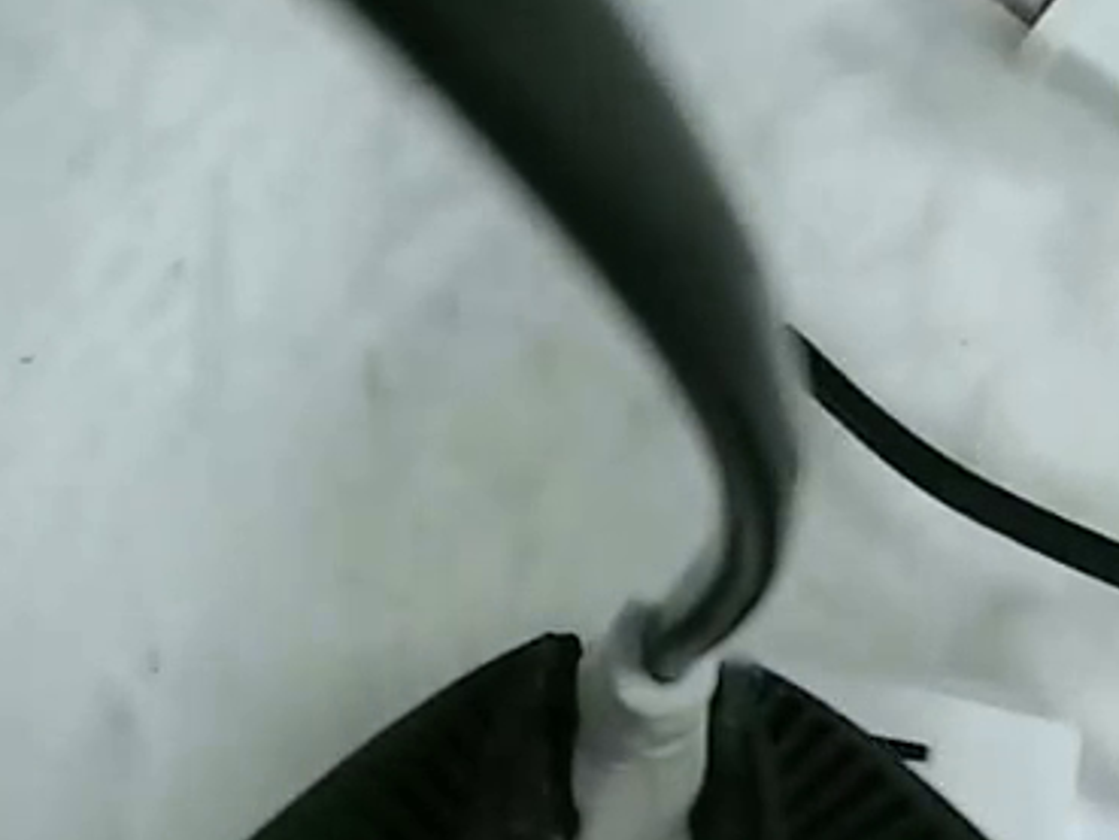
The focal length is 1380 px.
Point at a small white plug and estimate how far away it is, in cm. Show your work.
Location: (635, 805)
Endpoints: (575, 749), (708, 757)
Span in the image = sqrt((708 - 575)^2 + (757 - 749)^2) = 133 px
Physical span ≈ 1.2 cm
Depth = focal length * physical span / span in the image = 1380 * 1.2 / 133 = 12.5 cm
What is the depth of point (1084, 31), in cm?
16.2
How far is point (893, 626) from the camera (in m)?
0.167
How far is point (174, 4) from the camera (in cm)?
21.4
